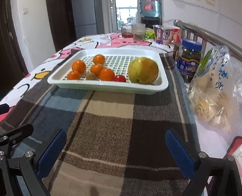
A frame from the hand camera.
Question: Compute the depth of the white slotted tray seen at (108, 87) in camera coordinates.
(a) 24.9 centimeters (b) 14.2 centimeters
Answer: (a)

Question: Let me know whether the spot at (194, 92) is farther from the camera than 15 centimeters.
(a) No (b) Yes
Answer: (b)

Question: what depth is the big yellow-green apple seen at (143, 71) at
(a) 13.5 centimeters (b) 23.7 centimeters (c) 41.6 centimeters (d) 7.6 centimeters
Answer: (b)

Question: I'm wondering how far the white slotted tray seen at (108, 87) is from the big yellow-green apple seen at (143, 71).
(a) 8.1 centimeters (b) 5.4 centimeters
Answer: (a)

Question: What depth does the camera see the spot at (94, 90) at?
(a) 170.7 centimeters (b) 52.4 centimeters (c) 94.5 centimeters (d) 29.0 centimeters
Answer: (d)

